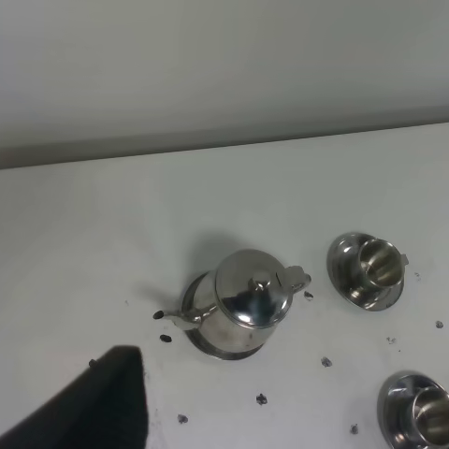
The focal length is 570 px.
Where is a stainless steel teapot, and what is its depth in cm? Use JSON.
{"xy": [234, 306], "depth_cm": 46.9}
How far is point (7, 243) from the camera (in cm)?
52.7
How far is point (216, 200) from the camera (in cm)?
62.6
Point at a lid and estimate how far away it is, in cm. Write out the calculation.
Location: (253, 289)
Opposite edges: (215, 288), (291, 288)
Span in the image = 291 − 215 = 76 px
True span ≈ 6.6 cm
Distance from the camera = focal length × true span / span in the image = 570 × 6.6 / 76 = 49.5 cm
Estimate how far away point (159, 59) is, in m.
0.575
